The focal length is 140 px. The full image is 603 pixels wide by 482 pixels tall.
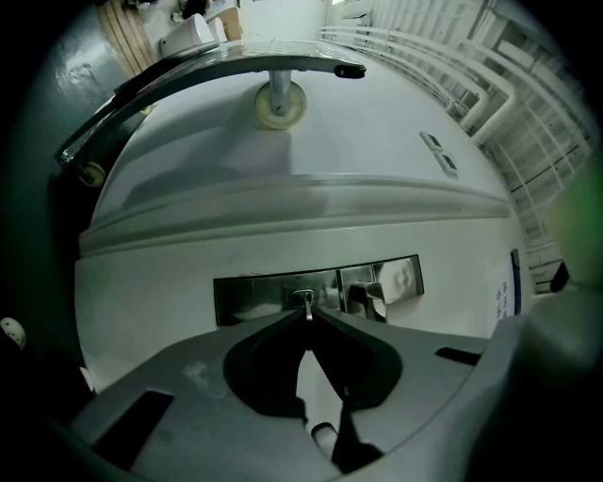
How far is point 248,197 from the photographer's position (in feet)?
0.75

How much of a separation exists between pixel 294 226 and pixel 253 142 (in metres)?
0.25

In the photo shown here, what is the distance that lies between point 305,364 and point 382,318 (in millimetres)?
130

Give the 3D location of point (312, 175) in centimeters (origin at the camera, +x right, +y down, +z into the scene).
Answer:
(1.6, -11.7, 24.4)

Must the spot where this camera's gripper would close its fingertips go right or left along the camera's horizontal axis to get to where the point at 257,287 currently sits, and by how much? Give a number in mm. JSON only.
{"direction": "left", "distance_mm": 68}

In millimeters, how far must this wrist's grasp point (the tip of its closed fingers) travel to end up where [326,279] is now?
76

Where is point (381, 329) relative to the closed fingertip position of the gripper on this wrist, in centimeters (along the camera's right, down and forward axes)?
(3.3, -0.6, -4.8)

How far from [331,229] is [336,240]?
0.064 ft

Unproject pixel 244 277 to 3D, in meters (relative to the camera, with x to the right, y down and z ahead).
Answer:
(-0.080, 0.050, 0.182)

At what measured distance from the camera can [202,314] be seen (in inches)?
6.74

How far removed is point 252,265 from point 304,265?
0.07 metres

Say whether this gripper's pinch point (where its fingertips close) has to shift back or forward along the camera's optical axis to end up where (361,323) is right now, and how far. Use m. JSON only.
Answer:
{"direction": "back", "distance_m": 0.036}

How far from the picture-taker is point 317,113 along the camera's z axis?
0.34m

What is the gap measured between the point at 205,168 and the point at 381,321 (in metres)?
0.42

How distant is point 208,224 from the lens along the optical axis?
0.21m

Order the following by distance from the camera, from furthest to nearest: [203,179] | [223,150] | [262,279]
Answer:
1. [223,150]
2. [203,179]
3. [262,279]

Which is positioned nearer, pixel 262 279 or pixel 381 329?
pixel 381 329

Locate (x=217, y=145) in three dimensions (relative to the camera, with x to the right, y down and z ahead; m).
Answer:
(-0.222, -0.245, 0.294)

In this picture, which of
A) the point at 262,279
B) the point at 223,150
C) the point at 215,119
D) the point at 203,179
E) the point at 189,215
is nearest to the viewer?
the point at 262,279

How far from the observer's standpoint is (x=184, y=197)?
0.22 meters

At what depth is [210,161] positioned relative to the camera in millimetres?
276

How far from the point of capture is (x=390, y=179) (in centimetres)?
25.4

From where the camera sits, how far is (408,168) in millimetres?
291

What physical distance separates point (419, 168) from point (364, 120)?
8.95 inches

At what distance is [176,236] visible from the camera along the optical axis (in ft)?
0.67

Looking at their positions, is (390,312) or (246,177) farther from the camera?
(246,177)
